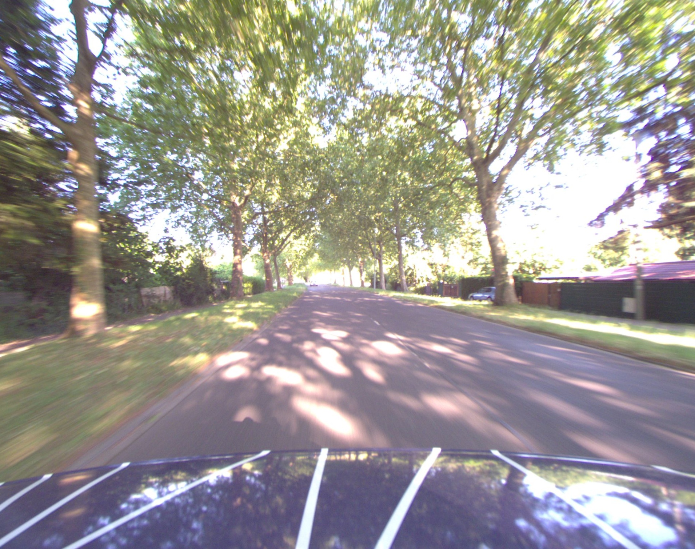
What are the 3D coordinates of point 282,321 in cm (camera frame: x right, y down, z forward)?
(-266, 186, 1293)

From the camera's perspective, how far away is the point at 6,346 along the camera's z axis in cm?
1008

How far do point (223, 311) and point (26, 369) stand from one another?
9566 millimetres

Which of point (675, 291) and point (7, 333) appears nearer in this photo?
point (7, 333)

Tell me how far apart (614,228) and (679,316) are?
16.4 ft

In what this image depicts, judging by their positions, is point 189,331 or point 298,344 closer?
point 298,344

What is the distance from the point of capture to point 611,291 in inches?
687

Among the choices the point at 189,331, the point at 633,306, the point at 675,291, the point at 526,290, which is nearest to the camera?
the point at 189,331

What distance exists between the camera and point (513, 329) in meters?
10.2

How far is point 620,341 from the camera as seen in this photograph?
789 cm

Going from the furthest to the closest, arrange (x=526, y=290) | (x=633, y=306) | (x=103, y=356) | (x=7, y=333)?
(x=526, y=290), (x=633, y=306), (x=7, y=333), (x=103, y=356)

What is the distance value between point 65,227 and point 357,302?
56.0 ft

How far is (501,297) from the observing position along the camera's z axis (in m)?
15.2

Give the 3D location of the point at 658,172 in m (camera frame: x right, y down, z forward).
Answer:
(12.99, -4.25, 15.08)

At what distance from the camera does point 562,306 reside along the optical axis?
2070 centimetres

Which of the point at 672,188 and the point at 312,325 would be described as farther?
the point at 672,188

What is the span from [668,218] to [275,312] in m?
19.2

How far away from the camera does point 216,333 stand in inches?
340

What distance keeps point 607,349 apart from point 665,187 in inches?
513

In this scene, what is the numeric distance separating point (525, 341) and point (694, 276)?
14.6m

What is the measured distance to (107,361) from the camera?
5.77 meters

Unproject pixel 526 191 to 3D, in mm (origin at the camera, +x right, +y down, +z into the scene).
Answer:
(10196, -4777, 20015)

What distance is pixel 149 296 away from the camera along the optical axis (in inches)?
777
